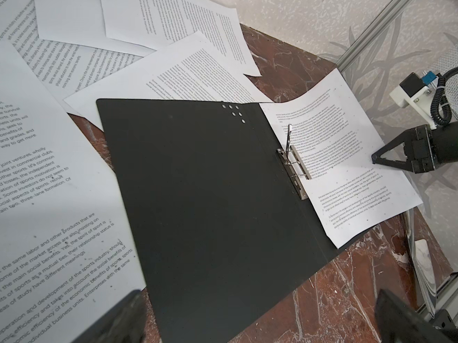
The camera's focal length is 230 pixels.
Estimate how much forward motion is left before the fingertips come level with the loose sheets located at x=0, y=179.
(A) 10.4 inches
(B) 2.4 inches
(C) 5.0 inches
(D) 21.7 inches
(C)
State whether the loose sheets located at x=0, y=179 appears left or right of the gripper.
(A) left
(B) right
(A)
